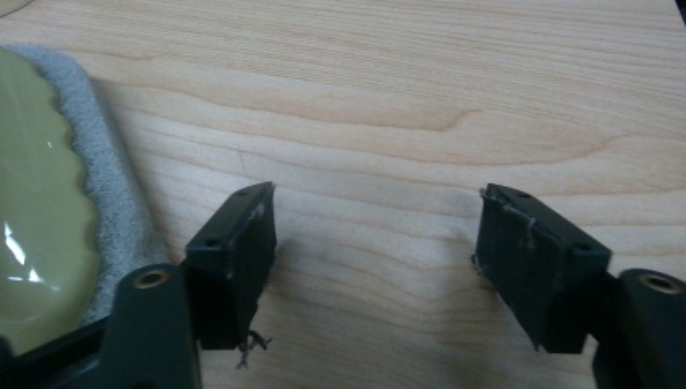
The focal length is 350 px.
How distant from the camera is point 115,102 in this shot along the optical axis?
0.137m

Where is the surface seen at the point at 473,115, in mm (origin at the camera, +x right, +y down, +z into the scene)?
(50, -30, 134)

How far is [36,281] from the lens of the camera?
0.081 m

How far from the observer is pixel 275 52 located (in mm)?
151

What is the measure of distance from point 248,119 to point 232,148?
0.014 m

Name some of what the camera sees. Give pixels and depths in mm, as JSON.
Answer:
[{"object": "green dish", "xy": [36, 243], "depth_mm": 85}]

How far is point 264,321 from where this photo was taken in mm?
97

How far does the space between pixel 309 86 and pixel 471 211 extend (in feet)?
0.257

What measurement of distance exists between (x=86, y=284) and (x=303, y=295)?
0.053 meters

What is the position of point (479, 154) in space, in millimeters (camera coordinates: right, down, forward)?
(49, -14, 125)

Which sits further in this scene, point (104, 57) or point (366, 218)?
point (104, 57)

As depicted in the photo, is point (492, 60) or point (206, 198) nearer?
point (206, 198)

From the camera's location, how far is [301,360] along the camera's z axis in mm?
93

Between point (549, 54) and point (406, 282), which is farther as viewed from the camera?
point (549, 54)

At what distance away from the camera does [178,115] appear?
13.4 cm

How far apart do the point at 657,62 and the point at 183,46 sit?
0.203 m

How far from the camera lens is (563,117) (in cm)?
13.4

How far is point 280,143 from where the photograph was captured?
0.128m
